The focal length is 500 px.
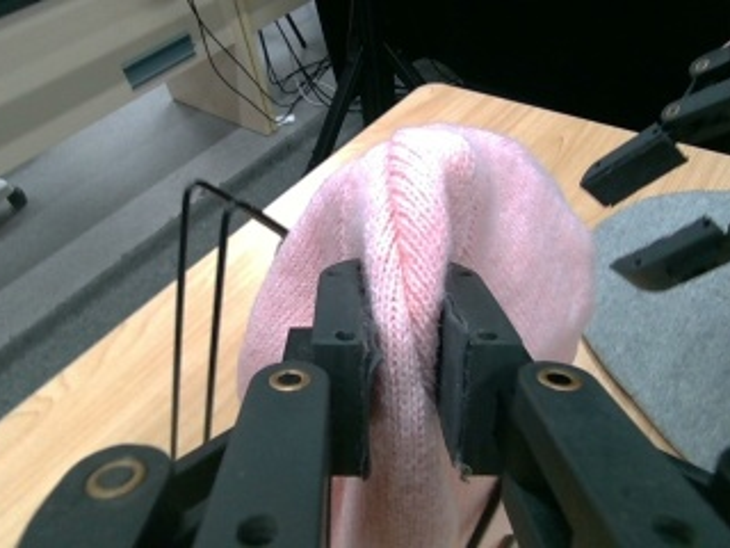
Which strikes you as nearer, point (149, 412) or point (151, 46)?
point (149, 412)

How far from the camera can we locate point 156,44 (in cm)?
125.3

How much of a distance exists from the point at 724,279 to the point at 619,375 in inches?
4.58

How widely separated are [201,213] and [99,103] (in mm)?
376

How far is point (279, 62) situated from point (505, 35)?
101.2cm

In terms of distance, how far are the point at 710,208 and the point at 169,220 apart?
1.318 m

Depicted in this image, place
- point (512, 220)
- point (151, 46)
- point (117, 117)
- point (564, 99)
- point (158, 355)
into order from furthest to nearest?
point (117, 117) → point (564, 99) → point (151, 46) → point (158, 355) → point (512, 220)

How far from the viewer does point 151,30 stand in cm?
122.8

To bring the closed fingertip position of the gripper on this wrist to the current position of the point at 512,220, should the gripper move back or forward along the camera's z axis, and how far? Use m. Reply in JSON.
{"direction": "forward", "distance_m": 0.033}

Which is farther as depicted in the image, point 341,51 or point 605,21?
point 341,51

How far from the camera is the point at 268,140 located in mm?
1631

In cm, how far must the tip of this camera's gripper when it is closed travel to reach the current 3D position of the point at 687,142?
18.7

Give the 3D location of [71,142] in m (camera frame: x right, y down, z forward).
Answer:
(-1.079, -0.482, 1.767)

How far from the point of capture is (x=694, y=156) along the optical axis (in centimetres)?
44.1

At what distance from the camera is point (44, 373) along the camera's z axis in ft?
3.591

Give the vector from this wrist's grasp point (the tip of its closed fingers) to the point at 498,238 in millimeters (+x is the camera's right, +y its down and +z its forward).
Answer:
(33, -17, 28)

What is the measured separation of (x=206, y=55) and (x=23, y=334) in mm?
884

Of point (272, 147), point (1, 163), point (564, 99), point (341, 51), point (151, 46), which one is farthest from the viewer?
point (272, 147)

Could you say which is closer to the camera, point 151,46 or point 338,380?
point 338,380

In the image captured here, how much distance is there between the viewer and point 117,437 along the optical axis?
12.60 inches

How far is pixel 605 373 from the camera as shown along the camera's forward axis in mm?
312

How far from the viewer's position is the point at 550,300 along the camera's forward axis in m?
0.154

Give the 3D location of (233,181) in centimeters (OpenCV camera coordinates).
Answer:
(-40.2, -28.2, 149.7)

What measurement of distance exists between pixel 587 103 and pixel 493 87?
272mm

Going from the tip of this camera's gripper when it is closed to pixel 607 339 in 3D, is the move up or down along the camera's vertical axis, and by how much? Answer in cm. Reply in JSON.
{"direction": "down", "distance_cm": 3.4}

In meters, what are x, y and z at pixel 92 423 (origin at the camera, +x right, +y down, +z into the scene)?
(-0.187, 0.102, 0.329)

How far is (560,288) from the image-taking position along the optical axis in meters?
0.156
